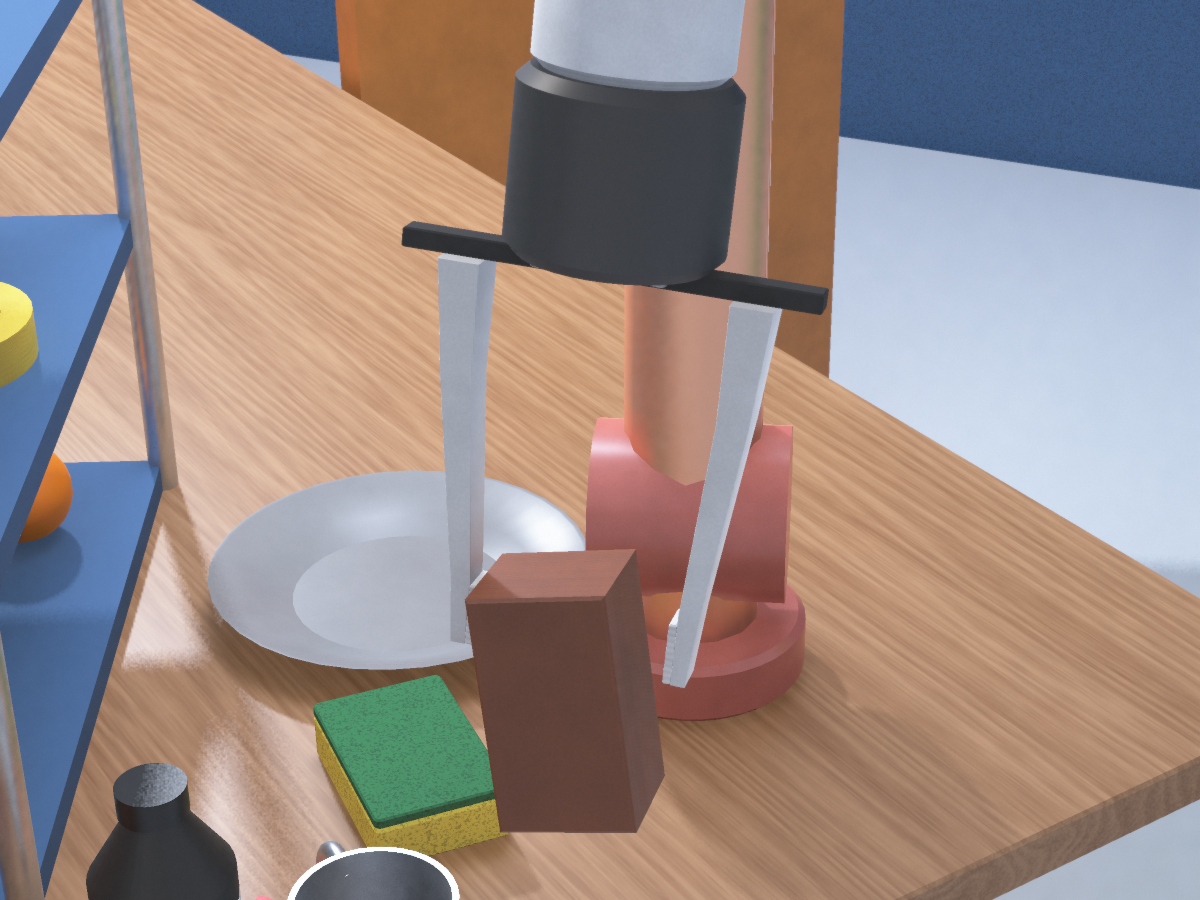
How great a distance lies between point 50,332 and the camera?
47.53 inches

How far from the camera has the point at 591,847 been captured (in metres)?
1.112

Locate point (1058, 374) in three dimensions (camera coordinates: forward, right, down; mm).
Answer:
(3154, 645, -106)

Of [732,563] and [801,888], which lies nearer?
[801,888]

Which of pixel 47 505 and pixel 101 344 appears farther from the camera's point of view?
pixel 101 344

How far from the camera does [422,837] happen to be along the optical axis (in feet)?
3.603

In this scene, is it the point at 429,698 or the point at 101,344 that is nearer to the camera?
the point at 429,698

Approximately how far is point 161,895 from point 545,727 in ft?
1.034

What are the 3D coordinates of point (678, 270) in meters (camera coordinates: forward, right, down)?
(0.606, 0.021, -0.049)

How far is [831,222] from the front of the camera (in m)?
2.505

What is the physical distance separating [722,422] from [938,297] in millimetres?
2806

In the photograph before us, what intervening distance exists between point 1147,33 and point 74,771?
2904 mm

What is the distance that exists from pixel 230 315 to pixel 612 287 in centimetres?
28.8

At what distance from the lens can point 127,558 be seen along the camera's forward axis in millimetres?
1328

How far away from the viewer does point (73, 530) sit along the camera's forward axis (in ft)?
4.454

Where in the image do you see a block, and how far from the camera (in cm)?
(566, 691), 65.6 cm

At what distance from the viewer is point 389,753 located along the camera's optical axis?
1131 millimetres

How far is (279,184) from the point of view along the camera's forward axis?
1.898m
